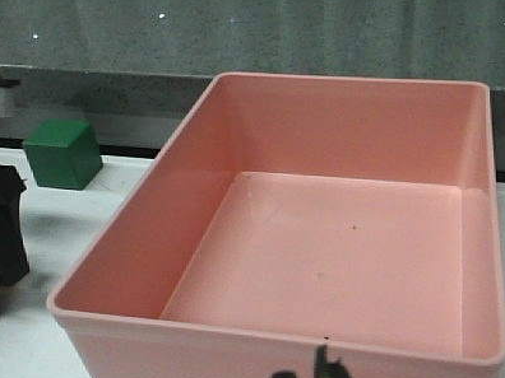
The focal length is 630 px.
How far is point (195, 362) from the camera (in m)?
0.337
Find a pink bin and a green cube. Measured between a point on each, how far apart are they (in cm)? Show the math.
Pink bin: at (313, 210), depth ~ 56.9 cm
Green cube: at (61, 149), depth ~ 58.9 cm
Difference in the image plane ~ 24.1 cm
Depth difference = 58.9 - 56.9 = 2.0 cm
Distance = sqrt(difference in the image plane**2 + depth difference**2) = sqrt(24.1**2 + 2.0**2) = 24.2 cm
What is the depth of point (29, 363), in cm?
44.3
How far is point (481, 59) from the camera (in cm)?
59.4
